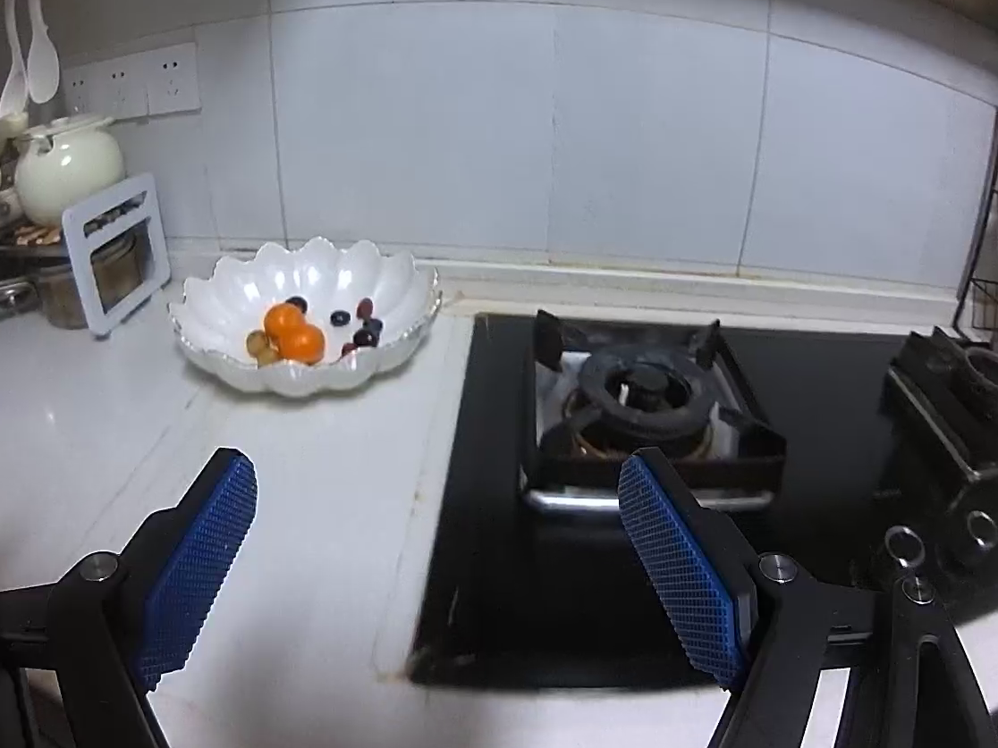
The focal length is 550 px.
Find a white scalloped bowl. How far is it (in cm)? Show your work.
Pixel: (213, 319)
Edge pixels: (177, 337), (441, 295)
Span in pixels = √((441 − 177)² + (337 − 295)²) = 267 px
True span ≈ 27.2 cm
Distance from the camera = focal length × true span / span in pixels = 550 × 27.2 / 267 = 56.0 cm
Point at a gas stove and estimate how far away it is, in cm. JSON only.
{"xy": [868, 457], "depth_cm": 37.9}
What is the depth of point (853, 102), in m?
0.512
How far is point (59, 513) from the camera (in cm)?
34.4
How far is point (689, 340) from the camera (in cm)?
49.8
